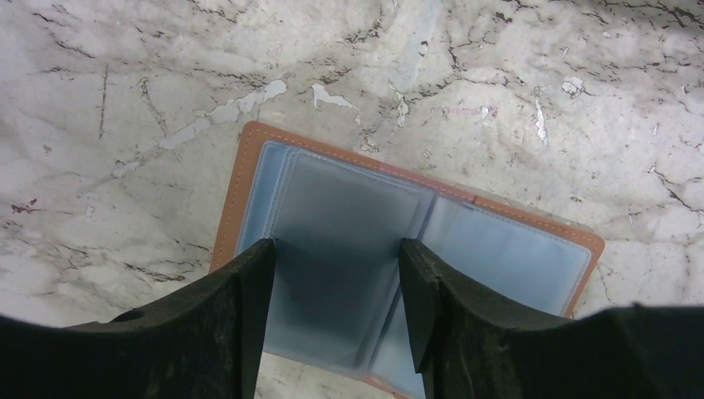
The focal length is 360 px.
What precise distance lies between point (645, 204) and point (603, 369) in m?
0.150

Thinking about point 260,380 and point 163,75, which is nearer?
point 163,75

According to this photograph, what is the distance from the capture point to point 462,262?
155 mm

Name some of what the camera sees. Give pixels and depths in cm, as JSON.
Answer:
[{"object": "card holder", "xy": [497, 249], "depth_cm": 15.4}]

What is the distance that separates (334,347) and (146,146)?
12.8 cm

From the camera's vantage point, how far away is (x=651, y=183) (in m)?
0.148

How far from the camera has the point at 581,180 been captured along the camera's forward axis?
5.90 inches

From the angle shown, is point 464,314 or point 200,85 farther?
point 200,85

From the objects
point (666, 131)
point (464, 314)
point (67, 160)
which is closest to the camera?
point (464, 314)

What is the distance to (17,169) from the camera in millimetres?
168

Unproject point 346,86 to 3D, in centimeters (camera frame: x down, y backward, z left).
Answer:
(-4.7, -14.8, 0.3)

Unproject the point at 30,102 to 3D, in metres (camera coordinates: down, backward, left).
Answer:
(-0.045, -0.160, 0.146)

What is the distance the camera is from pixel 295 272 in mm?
164

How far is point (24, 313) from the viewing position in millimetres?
186

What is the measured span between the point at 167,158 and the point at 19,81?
7.3 centimetres

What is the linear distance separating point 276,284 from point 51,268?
4.57 inches

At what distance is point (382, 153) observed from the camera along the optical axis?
153 millimetres

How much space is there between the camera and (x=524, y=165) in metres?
0.150
